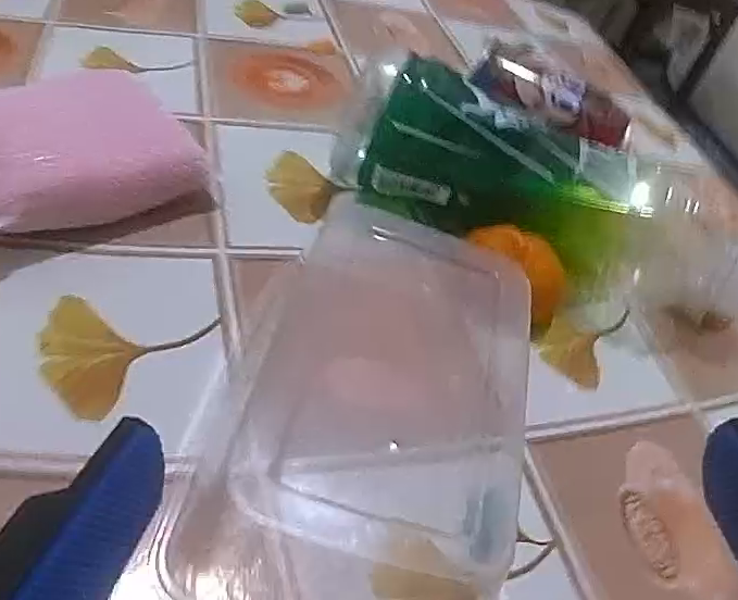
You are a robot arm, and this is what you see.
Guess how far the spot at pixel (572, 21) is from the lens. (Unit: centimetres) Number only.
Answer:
64.4
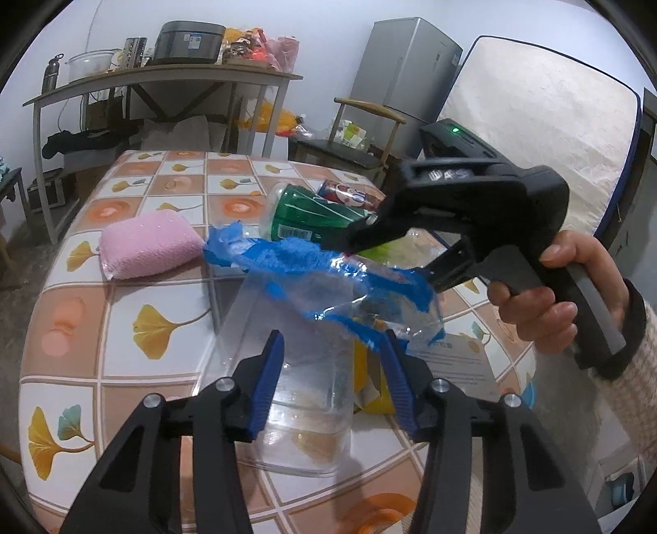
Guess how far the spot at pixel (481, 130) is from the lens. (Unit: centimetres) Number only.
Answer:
129.2
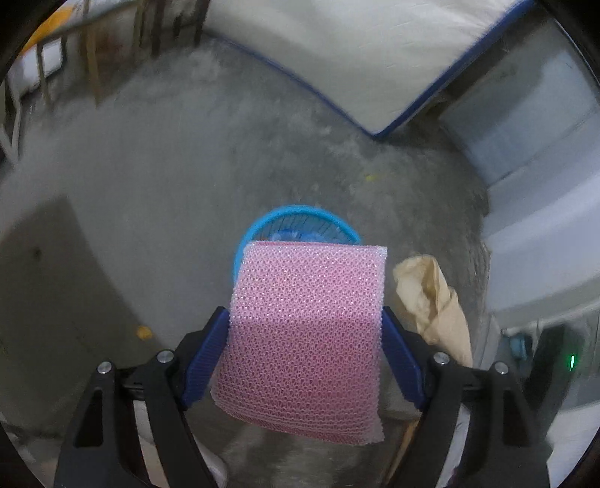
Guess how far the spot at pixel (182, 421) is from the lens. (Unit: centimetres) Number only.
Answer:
4.4
